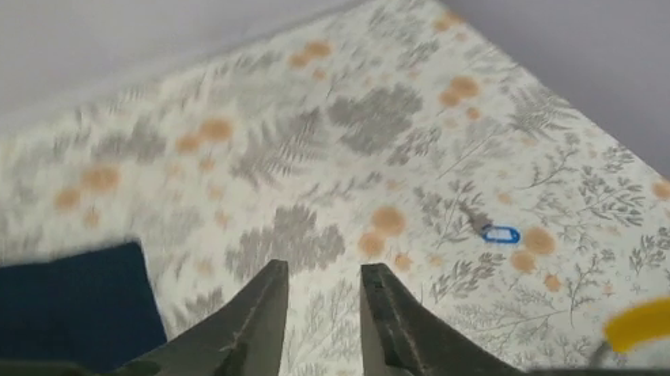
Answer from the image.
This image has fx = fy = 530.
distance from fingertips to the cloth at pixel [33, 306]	0.41 m.
